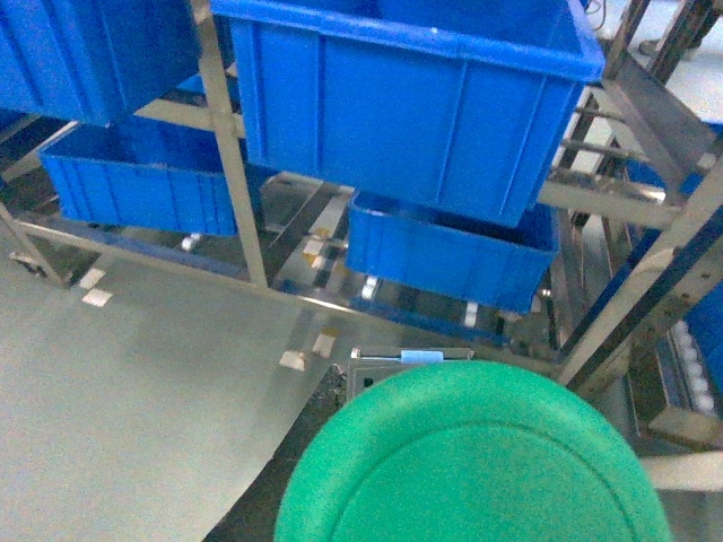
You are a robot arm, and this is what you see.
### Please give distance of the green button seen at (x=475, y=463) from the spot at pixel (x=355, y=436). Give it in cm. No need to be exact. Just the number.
2

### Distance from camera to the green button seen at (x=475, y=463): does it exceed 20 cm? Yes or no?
no

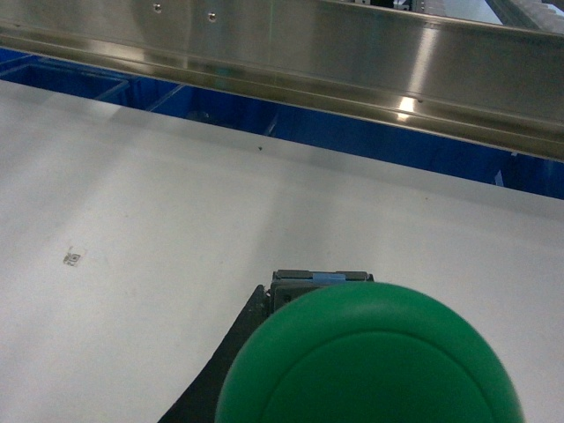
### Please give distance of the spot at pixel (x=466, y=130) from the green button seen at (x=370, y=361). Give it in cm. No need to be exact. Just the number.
34

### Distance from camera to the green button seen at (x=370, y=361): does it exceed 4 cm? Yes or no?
yes

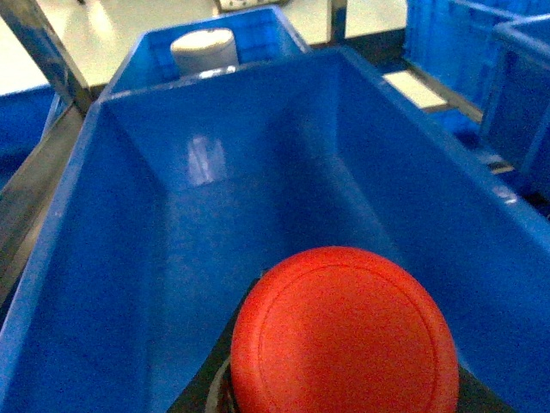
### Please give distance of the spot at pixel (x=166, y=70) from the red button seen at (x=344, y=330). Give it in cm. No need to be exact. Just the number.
95

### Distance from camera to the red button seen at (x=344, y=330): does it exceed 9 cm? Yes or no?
no

